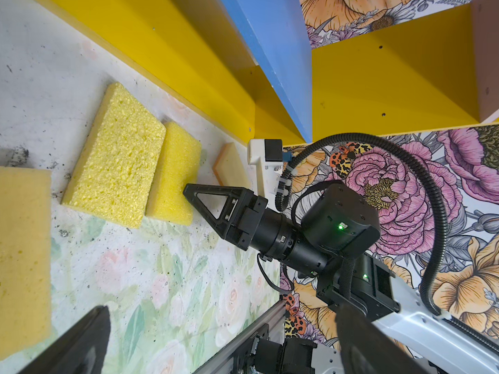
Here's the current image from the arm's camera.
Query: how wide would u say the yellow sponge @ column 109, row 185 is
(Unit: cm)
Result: Around 7.5cm, I'd say.
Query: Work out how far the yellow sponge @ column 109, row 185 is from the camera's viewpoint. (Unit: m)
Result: 0.220m.
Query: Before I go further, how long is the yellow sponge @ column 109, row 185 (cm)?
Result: close to 11.9cm
